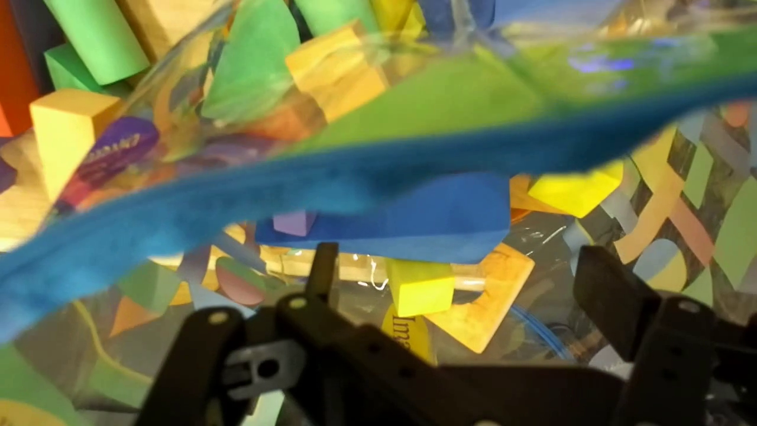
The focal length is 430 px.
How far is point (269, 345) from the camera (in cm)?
10.9
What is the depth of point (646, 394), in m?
0.076
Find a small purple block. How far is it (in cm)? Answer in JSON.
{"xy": [293, 223], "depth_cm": 25.1}
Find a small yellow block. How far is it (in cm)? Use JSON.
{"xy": [574, 193], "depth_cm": 25.0}
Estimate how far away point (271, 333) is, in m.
0.109
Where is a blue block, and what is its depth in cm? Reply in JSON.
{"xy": [442, 225], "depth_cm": 23.3}
